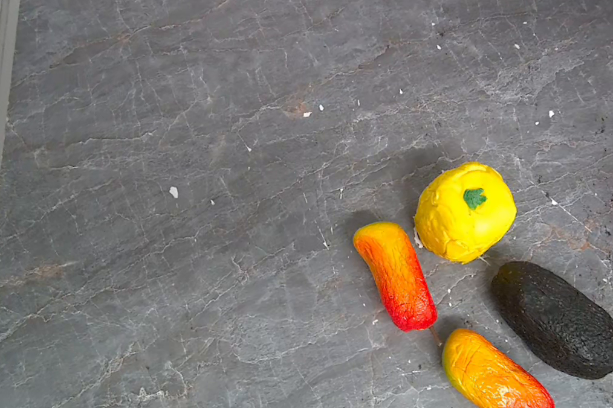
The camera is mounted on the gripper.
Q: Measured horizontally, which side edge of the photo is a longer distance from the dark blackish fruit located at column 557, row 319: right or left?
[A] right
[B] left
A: B
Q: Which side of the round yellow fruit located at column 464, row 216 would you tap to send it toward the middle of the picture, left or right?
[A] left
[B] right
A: B
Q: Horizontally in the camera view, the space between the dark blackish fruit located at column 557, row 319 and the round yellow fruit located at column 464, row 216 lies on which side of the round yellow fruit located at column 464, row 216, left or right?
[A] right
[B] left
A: A
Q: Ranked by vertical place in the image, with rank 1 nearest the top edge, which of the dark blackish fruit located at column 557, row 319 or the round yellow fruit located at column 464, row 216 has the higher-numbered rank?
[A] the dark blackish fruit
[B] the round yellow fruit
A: A
